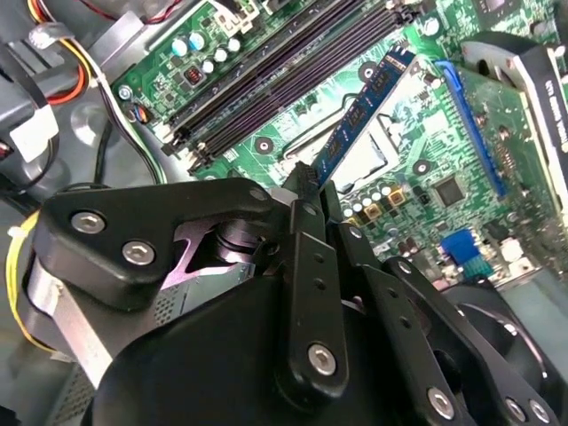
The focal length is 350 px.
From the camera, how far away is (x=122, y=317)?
2.79 inches

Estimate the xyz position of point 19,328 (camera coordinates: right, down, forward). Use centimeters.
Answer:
(-14.4, 6.5, 19.1)

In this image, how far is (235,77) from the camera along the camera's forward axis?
177 millimetres

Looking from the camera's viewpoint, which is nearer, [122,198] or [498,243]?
[122,198]

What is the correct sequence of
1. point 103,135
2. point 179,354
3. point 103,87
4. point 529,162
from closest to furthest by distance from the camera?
point 179,354 < point 529,162 < point 103,87 < point 103,135

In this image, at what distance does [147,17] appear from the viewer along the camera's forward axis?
190 mm

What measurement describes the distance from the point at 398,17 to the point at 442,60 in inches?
1.30

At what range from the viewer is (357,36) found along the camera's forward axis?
7.36 inches

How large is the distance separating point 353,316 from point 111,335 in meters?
0.057

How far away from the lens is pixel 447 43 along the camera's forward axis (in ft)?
0.631

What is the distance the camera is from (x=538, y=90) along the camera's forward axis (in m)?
0.138

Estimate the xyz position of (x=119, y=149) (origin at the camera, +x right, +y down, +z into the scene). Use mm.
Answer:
(-108, -40, 230)

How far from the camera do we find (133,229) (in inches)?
3.05

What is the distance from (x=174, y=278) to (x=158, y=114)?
14.2 centimetres

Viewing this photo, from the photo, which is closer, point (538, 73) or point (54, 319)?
point (54, 319)

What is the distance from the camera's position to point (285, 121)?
0.214 meters

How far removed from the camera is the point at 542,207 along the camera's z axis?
185mm

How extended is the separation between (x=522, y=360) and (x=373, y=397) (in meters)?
0.160

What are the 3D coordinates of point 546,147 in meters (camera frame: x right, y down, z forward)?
(0.115, -0.027, 0.151)

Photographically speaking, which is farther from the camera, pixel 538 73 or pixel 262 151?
pixel 262 151

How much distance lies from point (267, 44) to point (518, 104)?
11.9 cm

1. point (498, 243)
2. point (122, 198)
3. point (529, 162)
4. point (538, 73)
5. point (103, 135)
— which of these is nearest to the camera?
point (122, 198)

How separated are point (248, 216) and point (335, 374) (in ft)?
0.189
